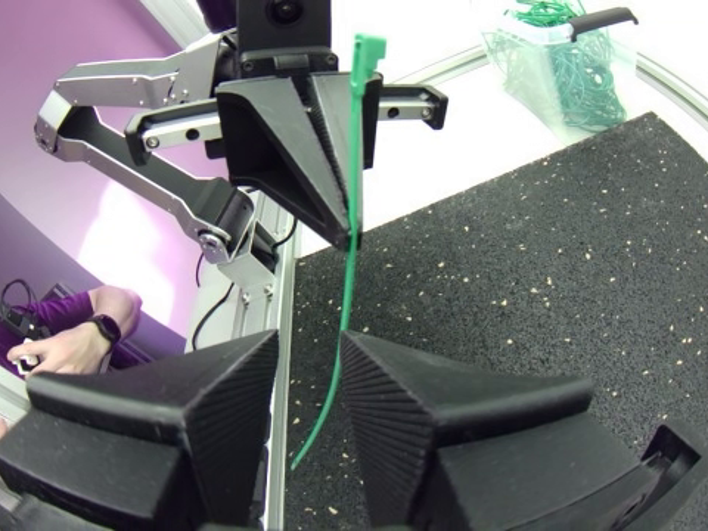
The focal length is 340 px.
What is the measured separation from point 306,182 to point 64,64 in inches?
78.99

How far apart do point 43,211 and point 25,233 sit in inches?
4.82

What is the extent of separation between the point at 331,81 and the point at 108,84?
0.283m

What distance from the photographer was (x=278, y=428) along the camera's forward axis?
1.040ft

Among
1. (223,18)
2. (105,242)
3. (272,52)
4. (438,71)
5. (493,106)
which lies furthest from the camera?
(105,242)

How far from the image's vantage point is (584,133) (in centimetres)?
34.3

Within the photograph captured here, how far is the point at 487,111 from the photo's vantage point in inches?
19.15

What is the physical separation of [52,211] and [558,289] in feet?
5.015

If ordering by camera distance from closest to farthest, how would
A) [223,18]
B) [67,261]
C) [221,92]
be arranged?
[221,92], [223,18], [67,261]

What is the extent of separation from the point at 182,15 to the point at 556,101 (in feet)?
2.102

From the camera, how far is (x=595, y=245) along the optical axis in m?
0.272

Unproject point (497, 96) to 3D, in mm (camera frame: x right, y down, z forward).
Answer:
(261, -289, 497)

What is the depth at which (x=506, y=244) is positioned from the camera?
0.329m

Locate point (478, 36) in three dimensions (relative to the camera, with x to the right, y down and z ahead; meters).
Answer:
(0.221, -0.373, 0.434)

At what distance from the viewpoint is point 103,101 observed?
25.1cm

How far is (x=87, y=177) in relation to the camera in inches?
43.82

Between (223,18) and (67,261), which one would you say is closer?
(223,18)

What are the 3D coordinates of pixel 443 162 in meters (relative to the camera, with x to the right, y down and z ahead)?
(0.133, -0.148, 0.464)

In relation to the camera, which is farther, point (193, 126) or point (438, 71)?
point (438, 71)

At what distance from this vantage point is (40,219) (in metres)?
0.853

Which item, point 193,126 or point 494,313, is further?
point 494,313

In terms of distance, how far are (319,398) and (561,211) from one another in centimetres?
32.5

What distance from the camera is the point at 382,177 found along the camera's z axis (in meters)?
0.513
